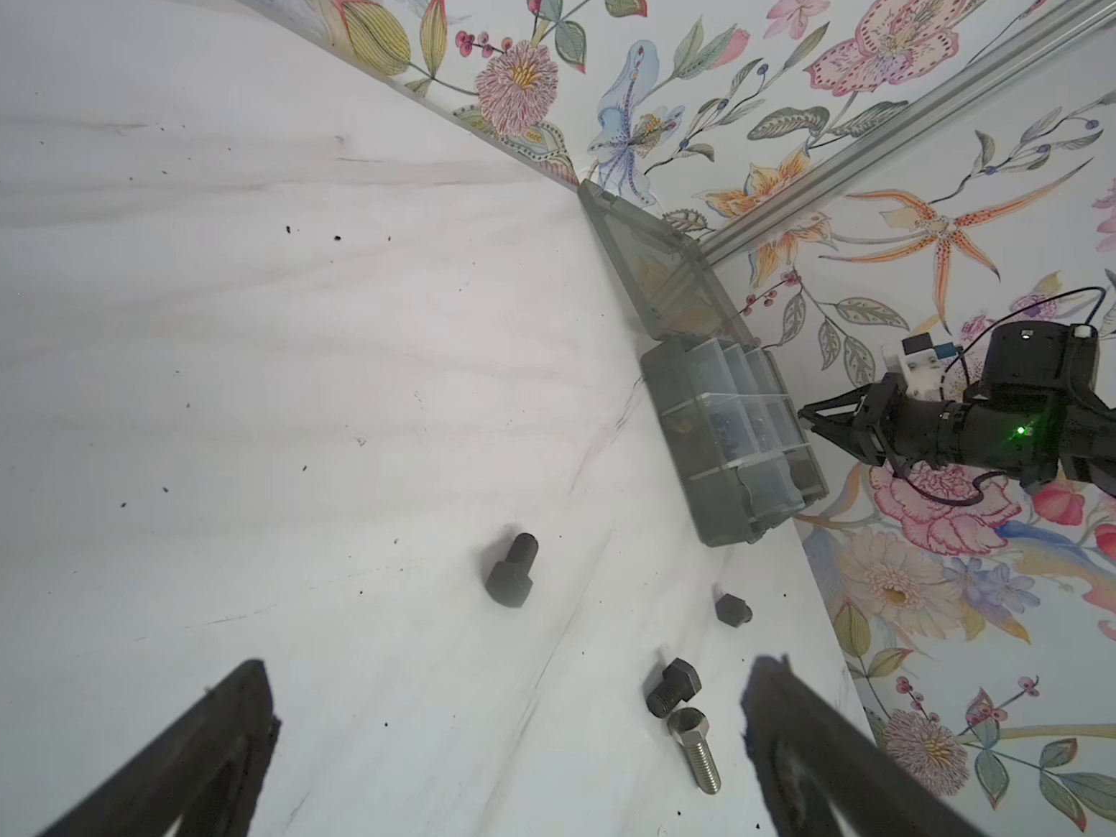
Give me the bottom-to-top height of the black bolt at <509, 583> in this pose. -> It's 0.023 metres tall.
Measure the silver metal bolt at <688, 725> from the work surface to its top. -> I'd say 0.022 metres.
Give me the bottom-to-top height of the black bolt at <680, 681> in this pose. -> I'd say 0.022 metres.
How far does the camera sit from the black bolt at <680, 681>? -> 0.341 metres from the camera.
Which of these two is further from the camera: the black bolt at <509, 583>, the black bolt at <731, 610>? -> The black bolt at <731, 610> is deeper.
